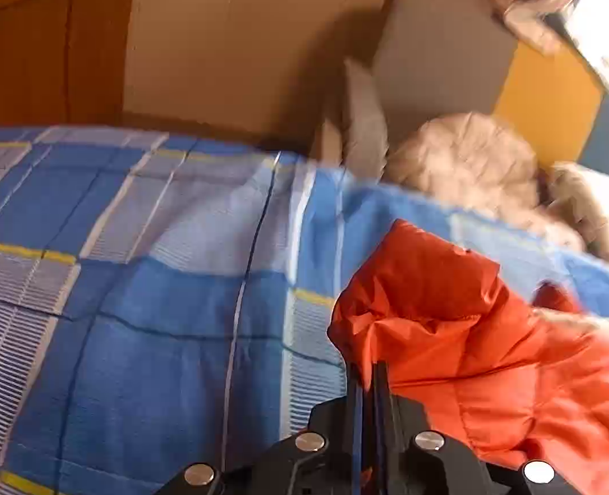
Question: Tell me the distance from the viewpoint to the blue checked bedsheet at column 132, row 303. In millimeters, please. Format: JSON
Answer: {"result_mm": 201}

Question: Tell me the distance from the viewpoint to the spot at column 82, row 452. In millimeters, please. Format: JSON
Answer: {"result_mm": 130}

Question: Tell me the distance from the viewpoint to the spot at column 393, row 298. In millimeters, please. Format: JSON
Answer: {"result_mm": 141}

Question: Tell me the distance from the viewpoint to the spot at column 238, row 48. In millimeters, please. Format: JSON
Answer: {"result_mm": 1107}

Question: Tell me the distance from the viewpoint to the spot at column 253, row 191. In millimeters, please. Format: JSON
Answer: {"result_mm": 303}

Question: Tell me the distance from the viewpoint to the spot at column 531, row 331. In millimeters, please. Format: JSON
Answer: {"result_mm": 140}

